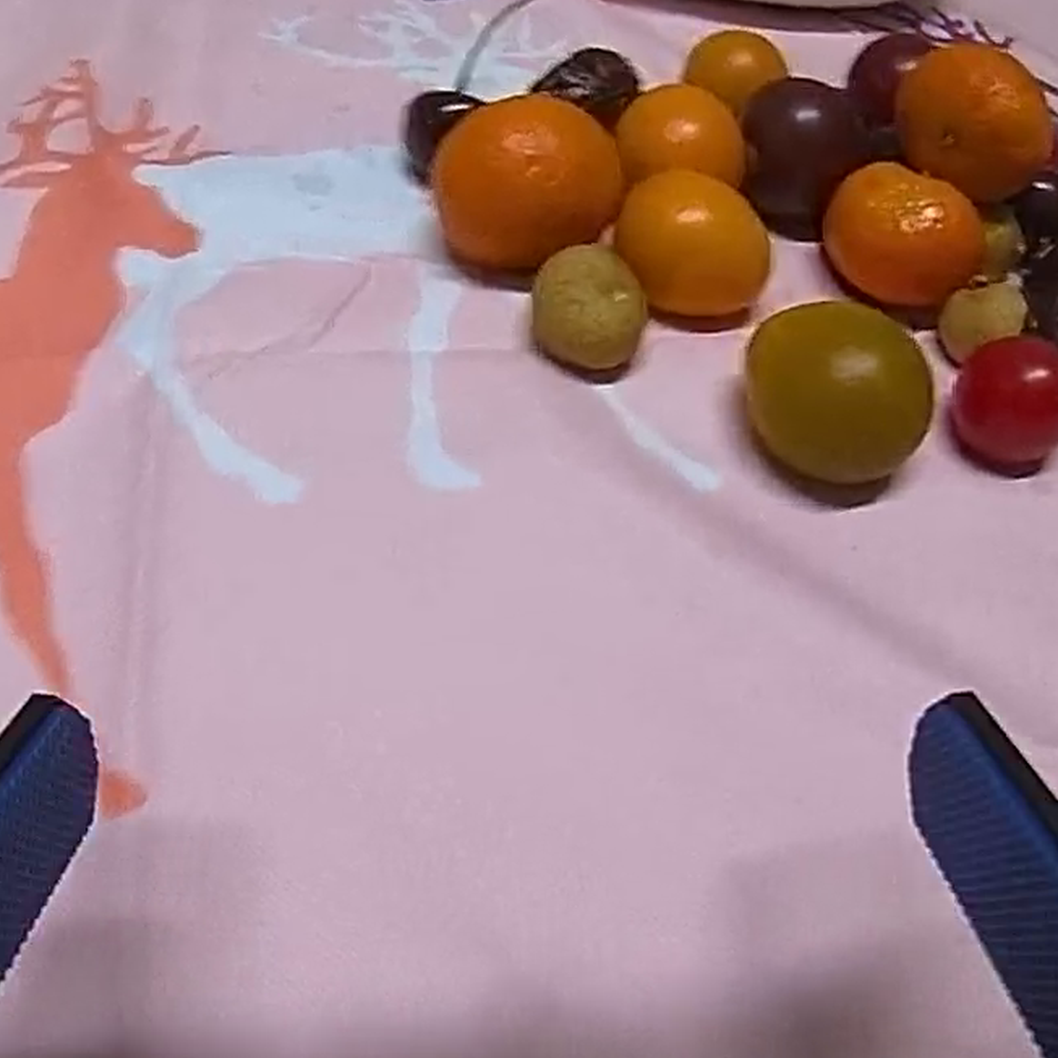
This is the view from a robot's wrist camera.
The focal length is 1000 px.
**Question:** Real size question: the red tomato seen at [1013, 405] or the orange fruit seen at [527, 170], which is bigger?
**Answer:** the orange fruit

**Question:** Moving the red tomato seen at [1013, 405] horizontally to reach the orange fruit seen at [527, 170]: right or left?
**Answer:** left

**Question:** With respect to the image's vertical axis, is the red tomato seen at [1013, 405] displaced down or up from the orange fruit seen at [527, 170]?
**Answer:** down

